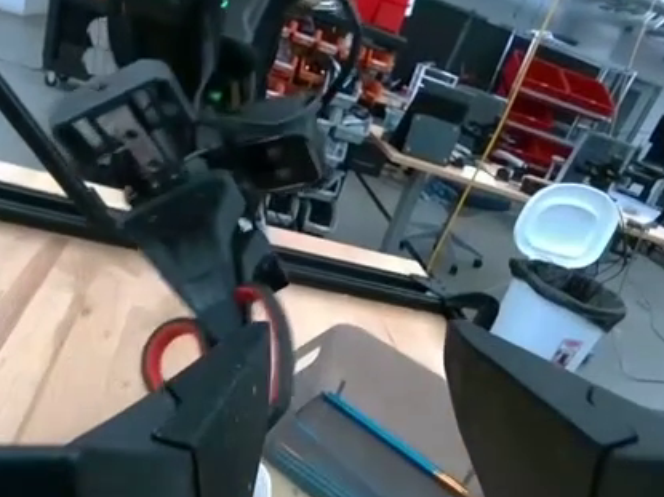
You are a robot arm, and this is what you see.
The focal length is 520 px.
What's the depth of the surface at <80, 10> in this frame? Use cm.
317.6
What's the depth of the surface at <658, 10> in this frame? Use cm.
485.4
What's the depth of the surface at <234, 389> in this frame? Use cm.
7.3
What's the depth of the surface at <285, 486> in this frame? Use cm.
41.2
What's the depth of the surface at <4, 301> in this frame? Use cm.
49.1
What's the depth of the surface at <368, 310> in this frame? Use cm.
73.0
